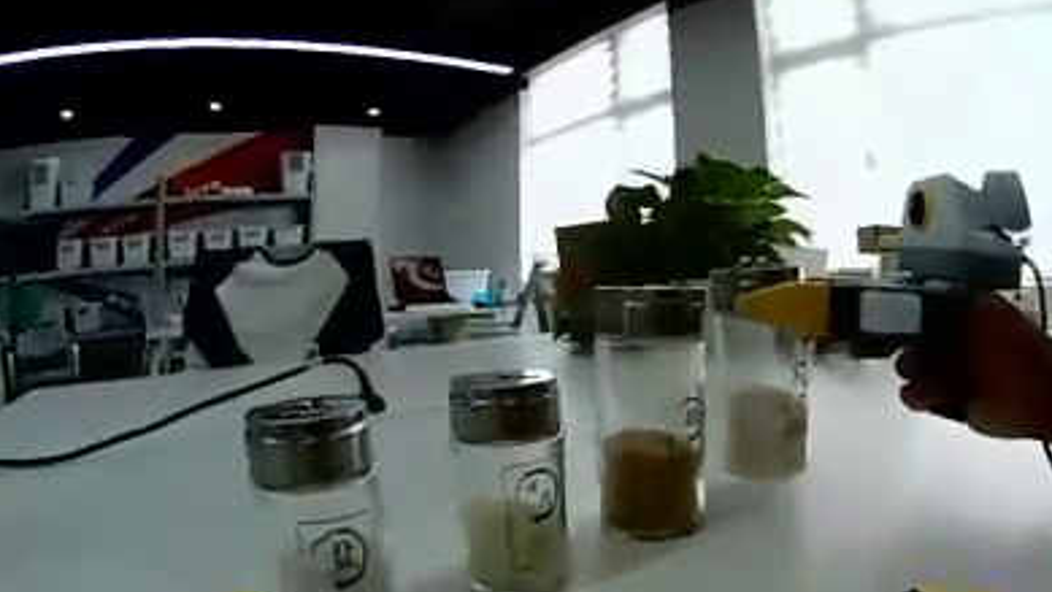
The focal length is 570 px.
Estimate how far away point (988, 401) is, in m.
0.25
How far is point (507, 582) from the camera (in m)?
0.21
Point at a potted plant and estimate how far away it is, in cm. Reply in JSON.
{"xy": [707, 217], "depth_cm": 95.0}
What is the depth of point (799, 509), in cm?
29.3
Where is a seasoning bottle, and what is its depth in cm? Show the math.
Position in the image: (509, 447)
Edge pixels: (459, 490), (564, 480)
Size in pixels = sqrt((564 - 459)^2 + (490 - 480)^2) = 105 px
Physical size ≈ 4.1 cm
Depth = focal length * physical size / size in pixels = 570 * 4.1 / 105 = 22.3 cm
